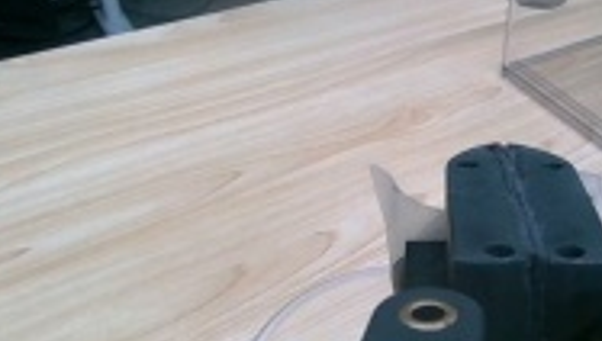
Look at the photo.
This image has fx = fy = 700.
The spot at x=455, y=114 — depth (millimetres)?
386

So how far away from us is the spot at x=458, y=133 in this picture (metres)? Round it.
0.37

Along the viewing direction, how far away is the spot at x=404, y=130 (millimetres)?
378

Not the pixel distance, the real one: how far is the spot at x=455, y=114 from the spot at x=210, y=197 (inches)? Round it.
6

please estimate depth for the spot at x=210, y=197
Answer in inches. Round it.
14

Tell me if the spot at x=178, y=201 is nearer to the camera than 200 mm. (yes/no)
no

